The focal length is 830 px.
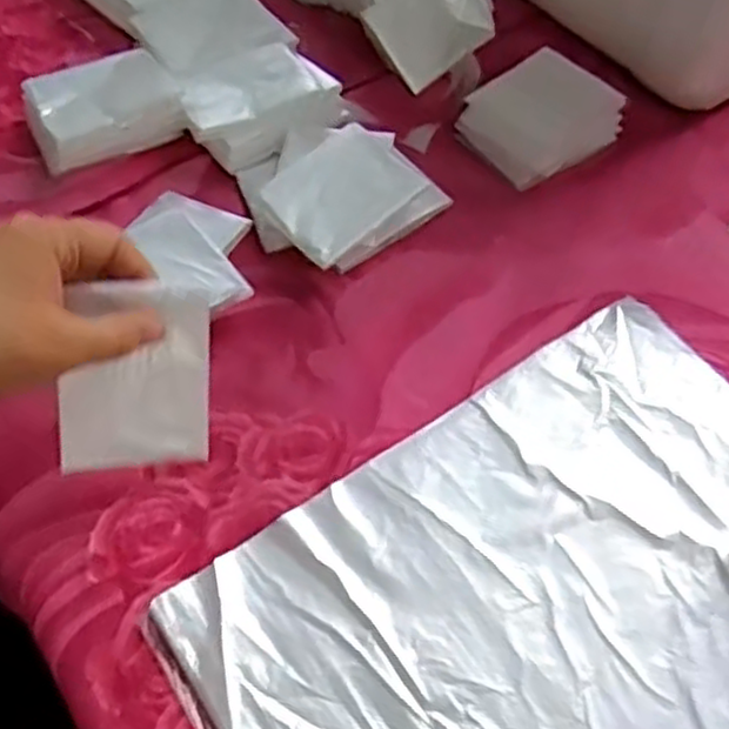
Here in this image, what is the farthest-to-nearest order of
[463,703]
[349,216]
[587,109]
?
[587,109] → [349,216] → [463,703]

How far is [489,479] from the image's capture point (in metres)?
0.393

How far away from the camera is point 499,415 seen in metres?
0.413

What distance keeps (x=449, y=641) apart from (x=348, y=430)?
0.361 ft

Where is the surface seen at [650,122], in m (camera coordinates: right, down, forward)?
(0.183, -0.155, 0.525)

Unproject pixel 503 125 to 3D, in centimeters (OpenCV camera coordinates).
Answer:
(8.3, -14.2, 48.6)

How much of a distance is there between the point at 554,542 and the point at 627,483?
0.158 ft

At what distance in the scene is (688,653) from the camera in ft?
1.158

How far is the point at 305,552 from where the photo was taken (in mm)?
373

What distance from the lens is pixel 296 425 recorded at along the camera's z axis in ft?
1.355

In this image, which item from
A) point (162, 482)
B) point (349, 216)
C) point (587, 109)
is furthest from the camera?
point (587, 109)

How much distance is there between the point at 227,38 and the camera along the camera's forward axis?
1.738 feet

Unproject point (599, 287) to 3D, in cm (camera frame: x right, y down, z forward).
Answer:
(12.9, -4.3, 45.5)

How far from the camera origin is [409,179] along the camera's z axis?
1.527 feet

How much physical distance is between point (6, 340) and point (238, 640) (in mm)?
154

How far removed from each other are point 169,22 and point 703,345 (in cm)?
38.4

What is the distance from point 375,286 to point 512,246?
84mm

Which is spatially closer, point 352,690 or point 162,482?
point 352,690

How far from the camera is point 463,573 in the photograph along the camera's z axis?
37.0cm

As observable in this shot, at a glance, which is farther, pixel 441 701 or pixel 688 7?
pixel 688 7

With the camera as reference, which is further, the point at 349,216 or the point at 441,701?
the point at 349,216

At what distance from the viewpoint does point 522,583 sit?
370 mm

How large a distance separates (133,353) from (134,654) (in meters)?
0.127
